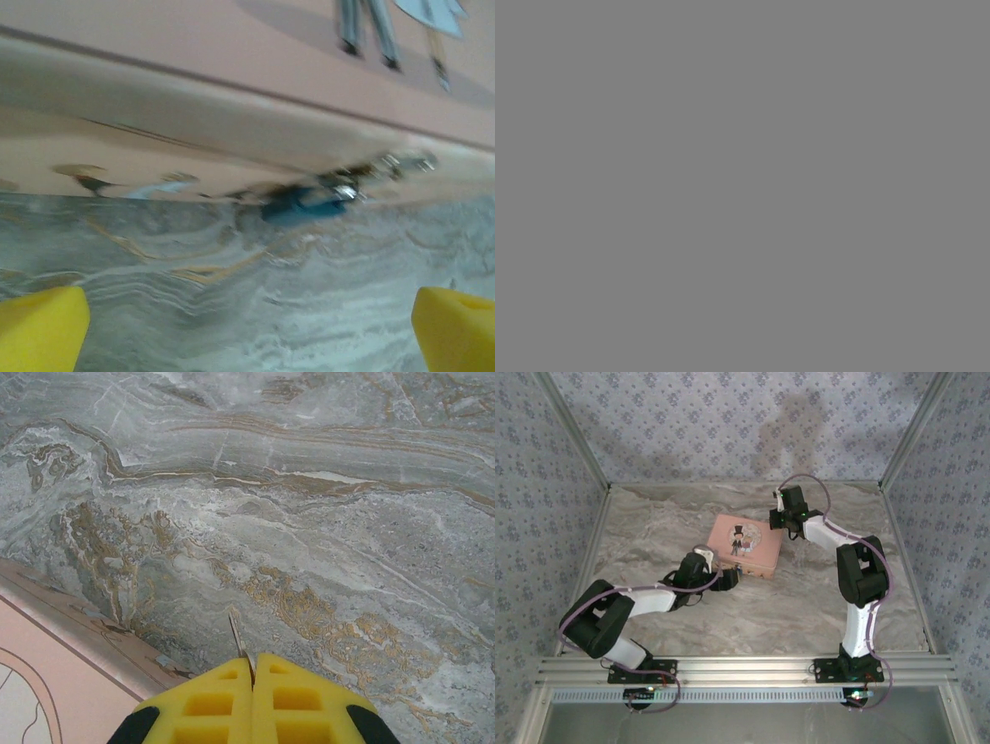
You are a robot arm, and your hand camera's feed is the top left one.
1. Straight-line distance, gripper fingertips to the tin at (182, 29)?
2.8 in
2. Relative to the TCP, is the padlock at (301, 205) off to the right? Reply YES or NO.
YES
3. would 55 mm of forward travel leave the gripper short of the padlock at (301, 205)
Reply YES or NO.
NO
